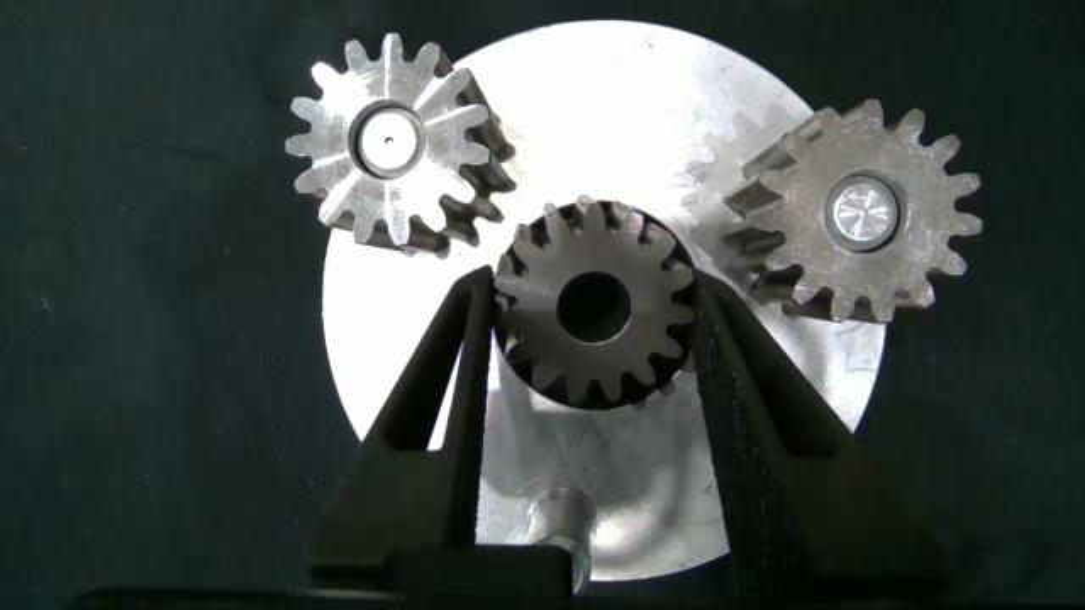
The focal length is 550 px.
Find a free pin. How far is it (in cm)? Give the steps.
Location: (556, 512)
Opposite edges: (527, 537), (590, 540)
Size in pixels = √((590 − 527)² + (540 − 537)²) = 63 px
Real size ≈ 1.4 cm
Depth = focal length × real size / size in pixels = 550 × 1.4 / 63 = 12.2 cm
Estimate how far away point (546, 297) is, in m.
0.12
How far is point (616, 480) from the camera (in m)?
0.13
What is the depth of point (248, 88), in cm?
14.5
